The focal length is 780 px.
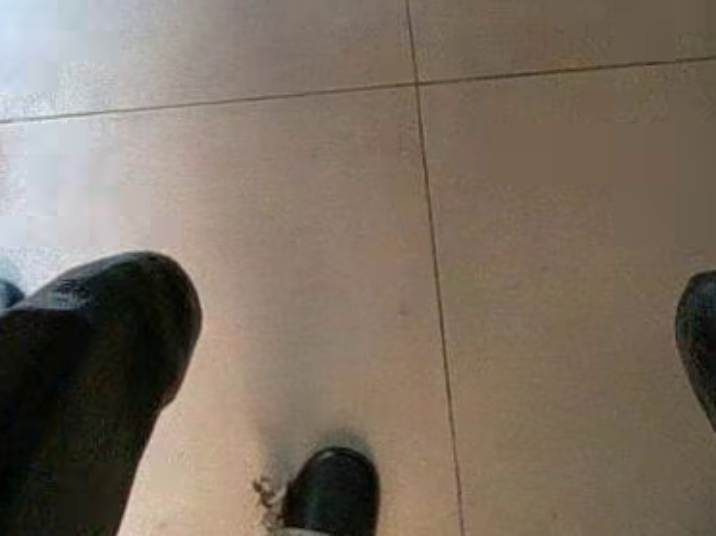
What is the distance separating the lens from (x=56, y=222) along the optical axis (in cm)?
64.7

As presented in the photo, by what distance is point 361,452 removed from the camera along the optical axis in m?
0.63

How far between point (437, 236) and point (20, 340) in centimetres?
57.5

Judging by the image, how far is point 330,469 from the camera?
0.62m

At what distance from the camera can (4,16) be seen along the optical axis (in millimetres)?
655

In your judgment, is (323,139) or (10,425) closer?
(10,425)

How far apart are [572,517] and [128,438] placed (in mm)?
603

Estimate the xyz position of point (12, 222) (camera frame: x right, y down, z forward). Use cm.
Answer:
(-28.5, -3.8, 64.8)

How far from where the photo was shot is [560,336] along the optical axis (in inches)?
24.90

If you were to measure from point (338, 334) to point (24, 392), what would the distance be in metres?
0.57

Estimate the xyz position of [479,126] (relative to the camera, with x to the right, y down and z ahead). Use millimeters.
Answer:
(101, -118, 642)

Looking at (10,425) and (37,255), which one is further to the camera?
(37,255)

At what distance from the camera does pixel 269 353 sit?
637 mm

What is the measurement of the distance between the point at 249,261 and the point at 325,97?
149mm

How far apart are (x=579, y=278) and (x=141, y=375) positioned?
0.58 meters

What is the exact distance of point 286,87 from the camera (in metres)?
0.65

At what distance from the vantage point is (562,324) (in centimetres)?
63.3

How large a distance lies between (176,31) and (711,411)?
24.66 inches

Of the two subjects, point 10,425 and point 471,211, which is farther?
point 471,211

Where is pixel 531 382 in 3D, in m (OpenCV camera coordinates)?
(0.138, 0.090, 0.631)

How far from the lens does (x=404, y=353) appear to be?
25.00 inches
